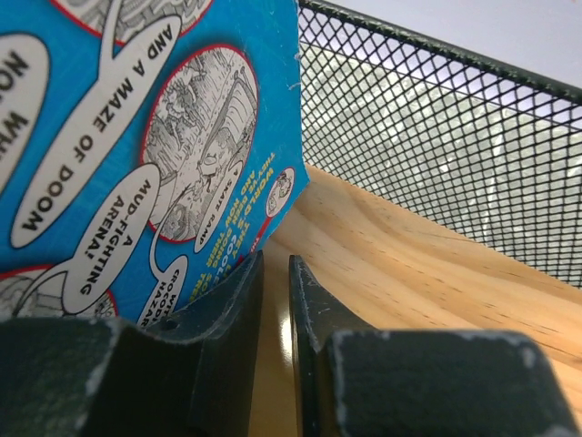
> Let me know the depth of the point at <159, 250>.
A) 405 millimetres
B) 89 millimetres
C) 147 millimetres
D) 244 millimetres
B
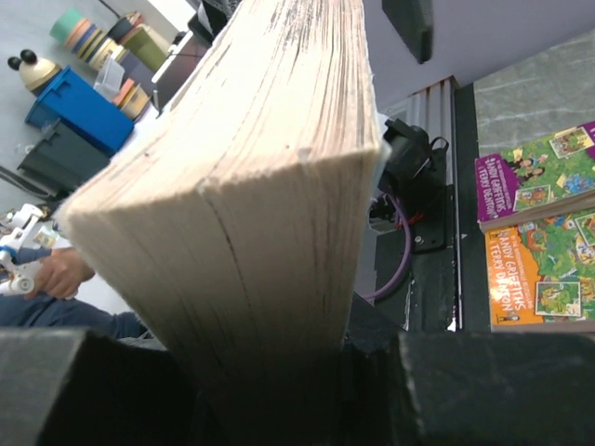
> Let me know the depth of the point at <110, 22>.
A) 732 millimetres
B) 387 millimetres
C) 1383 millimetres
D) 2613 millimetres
D
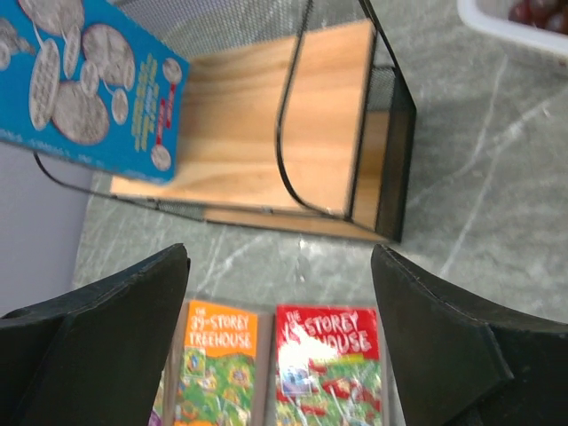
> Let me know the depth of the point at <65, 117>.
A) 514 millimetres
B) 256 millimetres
B
